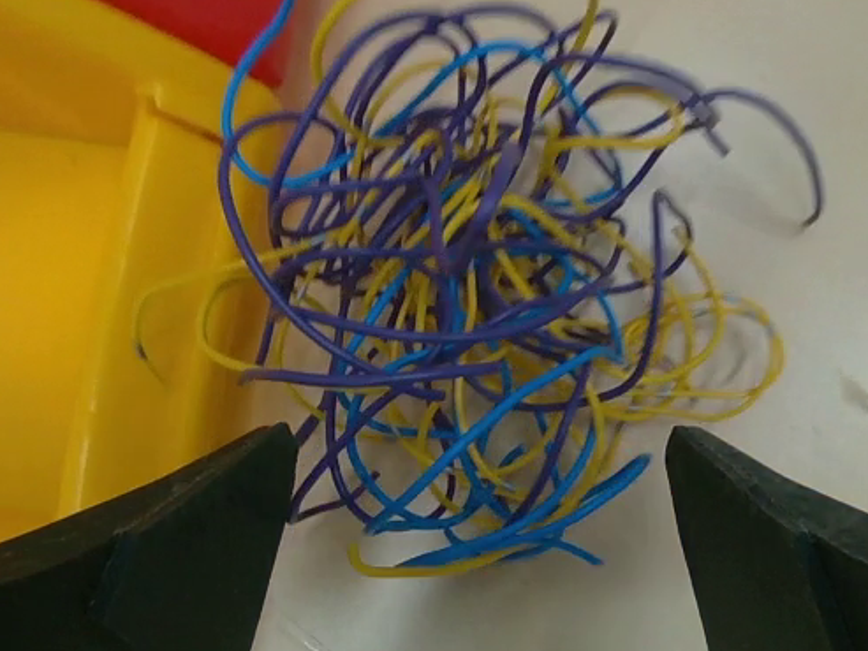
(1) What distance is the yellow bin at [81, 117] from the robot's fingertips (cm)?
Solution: Roughly 12.2 cm.
